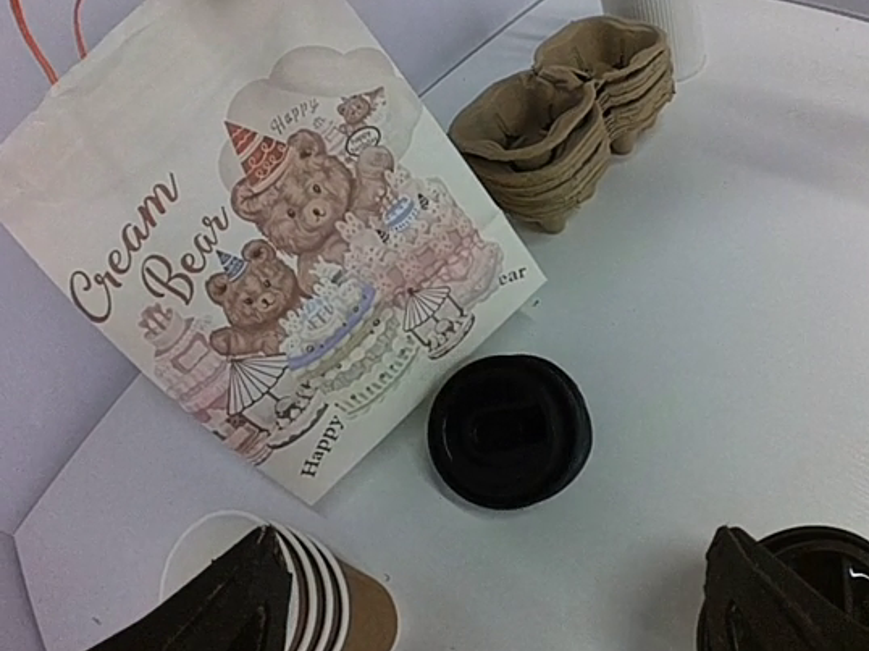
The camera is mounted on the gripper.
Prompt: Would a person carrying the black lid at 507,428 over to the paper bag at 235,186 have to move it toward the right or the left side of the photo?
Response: left

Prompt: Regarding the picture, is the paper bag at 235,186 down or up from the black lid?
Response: up

